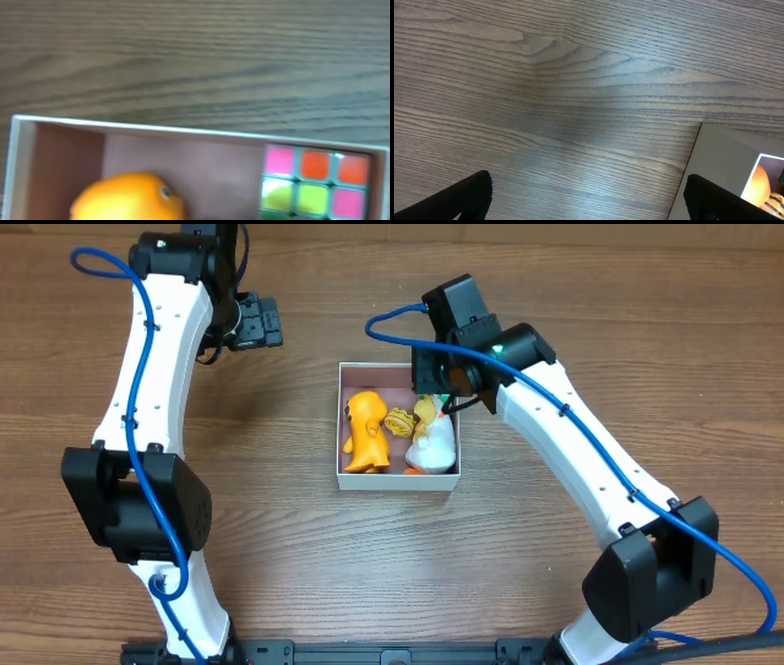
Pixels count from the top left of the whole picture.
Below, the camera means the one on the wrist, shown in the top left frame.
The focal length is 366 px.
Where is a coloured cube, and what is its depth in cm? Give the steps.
Pixel: (315, 198)
Endpoints: (296, 198), (327, 201)
Apparent size = √((327 - 296)² + (201 - 198)²) = 31 px
True size ≈ 1.6 cm
Distance = focal length × true size / apparent size = 366 × 1.6 / 31 = 18.9 cm
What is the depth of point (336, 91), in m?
0.252
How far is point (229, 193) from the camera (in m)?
0.261
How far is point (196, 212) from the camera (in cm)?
26.5
